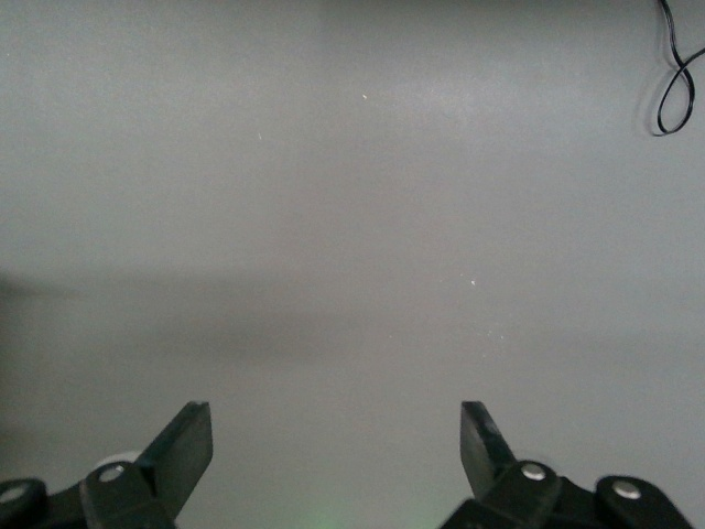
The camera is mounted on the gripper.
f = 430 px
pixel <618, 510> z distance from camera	3.5 in
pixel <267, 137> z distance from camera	19.3 in
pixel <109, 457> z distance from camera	23.4 in
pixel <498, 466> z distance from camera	4.4 in
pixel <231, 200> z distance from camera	20.0 in
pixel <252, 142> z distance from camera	19.4 in
